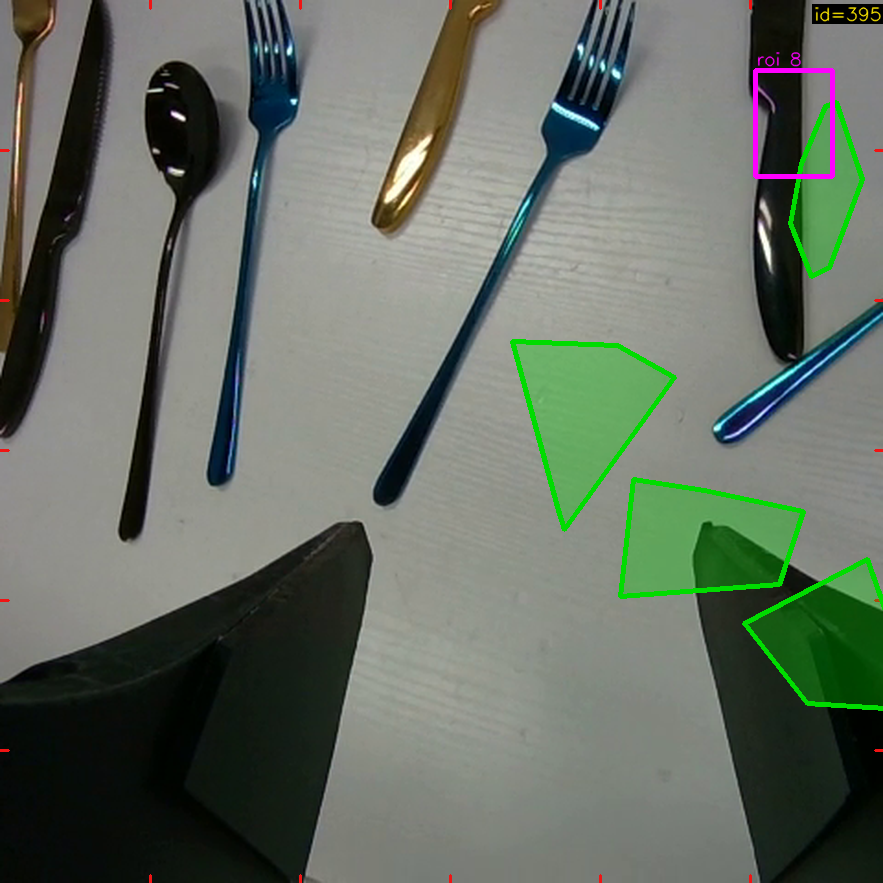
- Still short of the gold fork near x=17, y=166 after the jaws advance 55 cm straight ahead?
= No.
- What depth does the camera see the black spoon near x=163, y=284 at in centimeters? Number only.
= 32.1
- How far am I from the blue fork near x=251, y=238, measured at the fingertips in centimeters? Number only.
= 23.0
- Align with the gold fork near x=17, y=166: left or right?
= left
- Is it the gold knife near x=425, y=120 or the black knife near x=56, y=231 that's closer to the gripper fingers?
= gold knife
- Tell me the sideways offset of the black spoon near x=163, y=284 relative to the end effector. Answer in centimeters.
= 16.4 left
